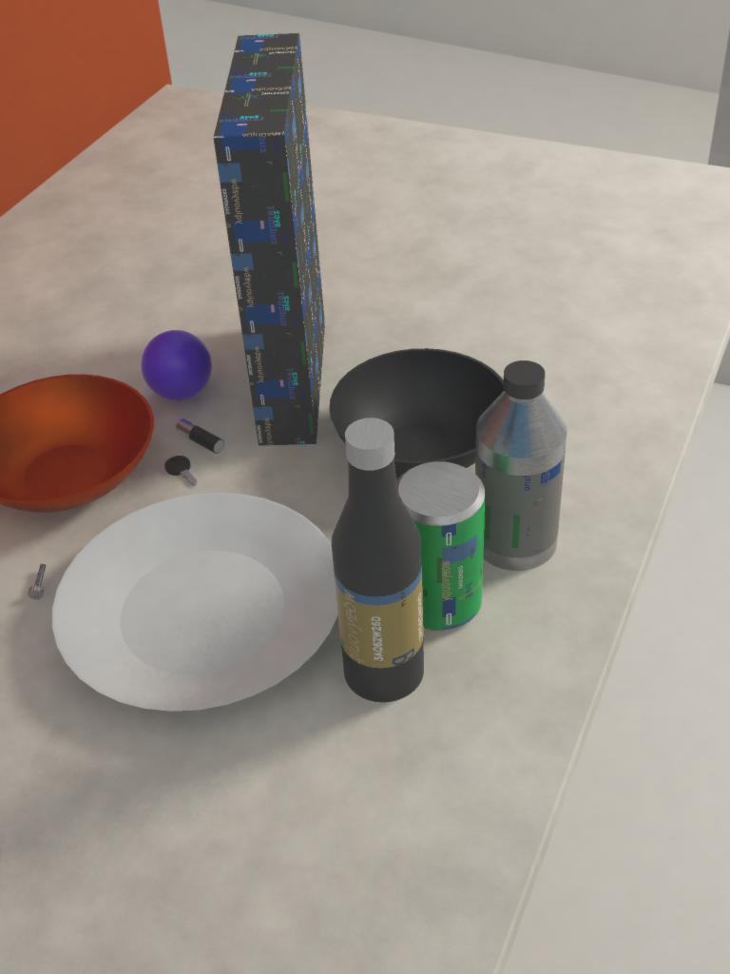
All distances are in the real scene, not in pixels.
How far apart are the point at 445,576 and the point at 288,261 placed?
0.286 metres

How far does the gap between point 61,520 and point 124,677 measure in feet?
0.664

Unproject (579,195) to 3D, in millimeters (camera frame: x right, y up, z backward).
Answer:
(252, 343, -1373)

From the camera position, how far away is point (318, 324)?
1.126 m

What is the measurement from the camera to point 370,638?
0.803 meters

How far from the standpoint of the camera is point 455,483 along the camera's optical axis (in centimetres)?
83.9

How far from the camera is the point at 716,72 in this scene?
3.389m

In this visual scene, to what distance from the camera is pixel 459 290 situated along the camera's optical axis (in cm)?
123.9

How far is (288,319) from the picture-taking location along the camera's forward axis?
97.3 cm

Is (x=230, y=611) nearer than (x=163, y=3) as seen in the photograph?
Yes

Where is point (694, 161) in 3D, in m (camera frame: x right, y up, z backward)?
(0.884, 0.874, -3.133)

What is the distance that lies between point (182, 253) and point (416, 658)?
2.187ft

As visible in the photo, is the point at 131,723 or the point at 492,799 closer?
the point at 492,799

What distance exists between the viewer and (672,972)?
1536mm

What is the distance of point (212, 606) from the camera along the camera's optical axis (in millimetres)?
922

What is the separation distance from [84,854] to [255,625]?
0.215 metres

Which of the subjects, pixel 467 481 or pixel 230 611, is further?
pixel 230 611
